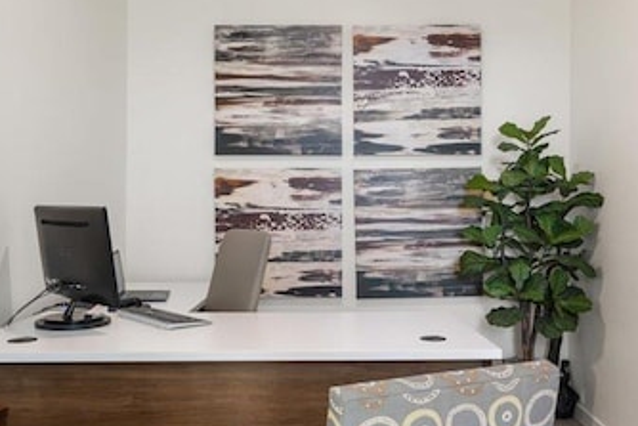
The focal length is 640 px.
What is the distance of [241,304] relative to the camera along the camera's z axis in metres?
3.07

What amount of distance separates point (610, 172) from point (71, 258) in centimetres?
276

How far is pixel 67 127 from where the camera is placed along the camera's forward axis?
3.32 m

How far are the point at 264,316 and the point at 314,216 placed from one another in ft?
5.14

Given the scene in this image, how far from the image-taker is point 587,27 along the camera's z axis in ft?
12.6

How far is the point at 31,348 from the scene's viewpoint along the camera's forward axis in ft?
6.76

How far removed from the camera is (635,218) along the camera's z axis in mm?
3129

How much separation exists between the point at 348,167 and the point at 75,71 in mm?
1708

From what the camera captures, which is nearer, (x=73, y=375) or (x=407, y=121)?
(x=73, y=375)

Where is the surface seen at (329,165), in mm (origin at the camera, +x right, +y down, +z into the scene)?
(74, -311, 4161)

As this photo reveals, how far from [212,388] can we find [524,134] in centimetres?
251

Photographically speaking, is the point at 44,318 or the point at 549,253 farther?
the point at 549,253

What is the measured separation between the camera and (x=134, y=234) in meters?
4.20

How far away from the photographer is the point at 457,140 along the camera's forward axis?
13.5 feet

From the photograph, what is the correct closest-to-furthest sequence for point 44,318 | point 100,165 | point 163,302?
1. point 44,318
2. point 163,302
3. point 100,165

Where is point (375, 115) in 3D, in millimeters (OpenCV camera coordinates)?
(372, -634, 4137)

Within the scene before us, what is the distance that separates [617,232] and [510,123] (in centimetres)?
104

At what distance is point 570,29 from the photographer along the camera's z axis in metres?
4.13

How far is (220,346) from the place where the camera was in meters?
2.06

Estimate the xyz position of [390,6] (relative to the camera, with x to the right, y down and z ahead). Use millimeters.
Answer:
(474, -1350, 4157)

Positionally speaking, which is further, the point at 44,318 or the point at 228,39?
the point at 228,39

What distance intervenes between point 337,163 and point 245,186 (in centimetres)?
61

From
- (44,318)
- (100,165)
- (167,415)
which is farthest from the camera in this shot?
(100,165)
